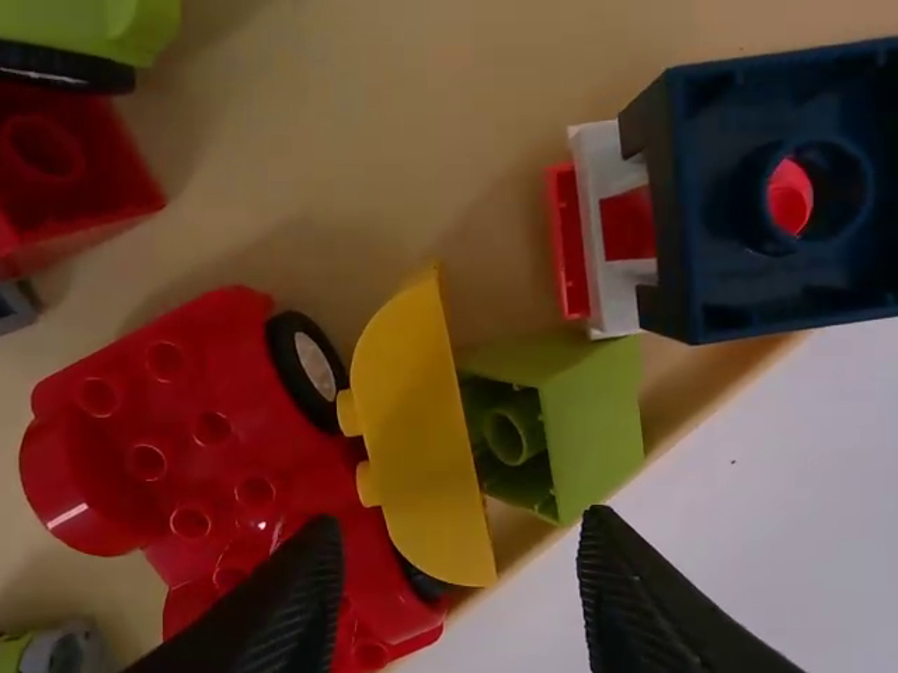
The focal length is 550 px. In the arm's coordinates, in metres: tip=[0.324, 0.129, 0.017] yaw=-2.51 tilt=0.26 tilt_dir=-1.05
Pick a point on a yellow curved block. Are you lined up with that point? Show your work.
Yellow curved block: at (423, 449)
Going straight down, the gripper lands at: (461, 502)
Gap right in the picture ≈ -0.008 m
Gap up in the picture ≈ 0.012 m
Picture right, in the arm's axes = (cos(yaw), sin(yaw)) = (cos(-2.51), sin(-2.51)) = (-0.807, -0.590)
Picture up, in the arm's axes = (-sin(yaw), cos(yaw)) = (0.590, -0.807)
Move = gap right * picture right + gap up * picture up = -0.008 * (-0.807, -0.590) + 0.012 * (0.590, -0.807) = (0.014, -0.005) m
Target = tip + move = (0.324, 0.129) + (0.014, -0.005) = (0.338, 0.124) m
Distance to move = sqrt(0.014^2 + (-0.005)^2) = 0.015 m
Lined up (within 0.02 m)? 0.015 < 0.02, so yes
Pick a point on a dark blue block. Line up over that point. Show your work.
Dark blue block: at (681, 211)
Going straight down, the gripper lands at: (461, 502)
Gap right in the picture ≈ 0.025 m
Gap up in the picture ≈ 0.055 m
Picture right, in the arm's axes = (cos(yaw), sin(yaw)) = (cos(-2.51), sin(-2.51)) = (-0.807, -0.590)
Picture up, in the arm's axes = (-sin(yaw), cos(yaw)) = (0.590, -0.807)
Move = gap right * picture right + gap up * picture up = 0.025 * (-0.807, -0.590) + 0.055 * (0.590, -0.807) = (0.012, -0.059) m
Target = tip + move = (0.324, 0.129) + (0.012, -0.059) = (0.336, 0.070) m
Distance to move = sqrt(0.012^2 + (-0.059)^2) = 0.060 m
Lined up before moving (within 0.02 m)? 0.060 >= 0.02, so no
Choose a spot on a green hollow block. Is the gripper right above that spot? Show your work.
Green hollow block: at (597, 422)
Going straight down, the gripper lands at: (461, 502)
Gap right in the picture ≈ 0.027 m
Gap up in the picture ≈ 0.014 m
Picture right, in the arm's axes = (cos(yaw), sin(yaw)) = (cos(-2.51), sin(-2.51)) = (-0.807, -0.590)
Picture up, in the arm's axes = (-sin(yaw), cos(yaw)) = (0.590, -0.807)
Move = gap right * picture right + gap up * picture up = 0.027 * (-0.807, -0.590) + 0.014 * (0.590, -0.807) = (-0.014, -0.027) m
Target = tip + move = (0.324, 0.129) + (-0.014, -0.027) = (0.310, 0.102) m
Distance to move = sqrt((-0.014)^2 + (-0.027)^2) = 0.030 m
Lined up (within 0.02 m)? 0.030 >= 0.02, so no
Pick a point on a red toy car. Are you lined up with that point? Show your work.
Red toy car: at (212, 436)
Going straight down, the gripper lands at: (461, 502)
Gap right in the picture ≈ -0.050 m
Gap up in the picture ≈ 0.013 m
Picture right, in the arm's axes = (cos(yaw), sin(yaw)) = (cos(-2.51), sin(-2.51)) = (-0.807, -0.590)
Picture up, in the arm's axes = (-sin(yaw), cos(yaw)) = (0.590, -0.807)
Move = gap right * picture right + gap up * picture up = -0.050 * (-0.807, -0.590) + 0.013 * (0.590, -0.807) = (0.048, 0.019) m
Target = tip + move = (0.324, 0.129) + (0.048, 0.019) = (0.372, 0.148) m
Distance to move = sqrt(0.048^2 + 0.019^2) = 0.052 m
Lined up (within 0.02 m)? 0.052 >= 0.02, so no
